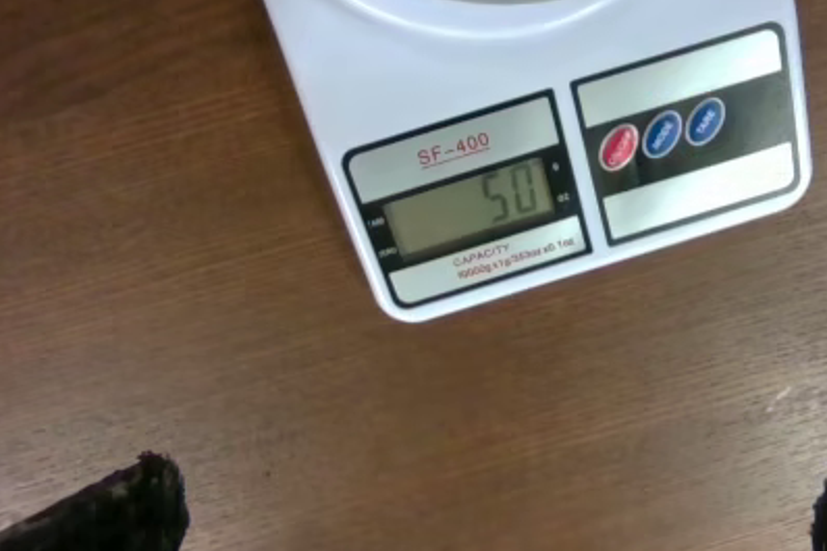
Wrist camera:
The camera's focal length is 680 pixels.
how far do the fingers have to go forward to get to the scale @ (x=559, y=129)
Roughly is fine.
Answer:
approx. 0.14 m
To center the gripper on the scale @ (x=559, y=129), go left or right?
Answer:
right
